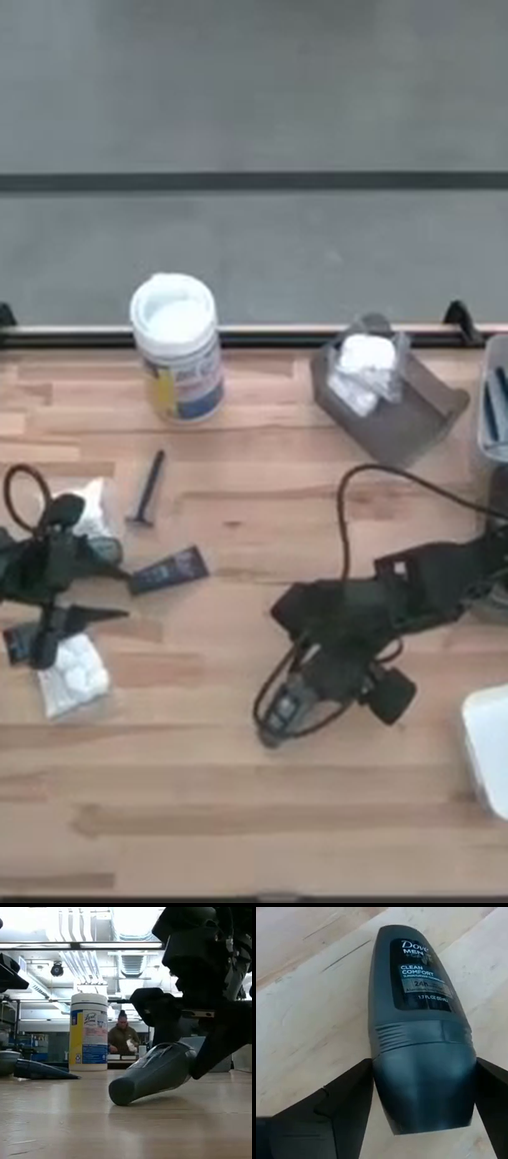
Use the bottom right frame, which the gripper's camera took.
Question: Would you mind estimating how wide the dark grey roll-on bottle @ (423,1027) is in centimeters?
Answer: 4.3 cm

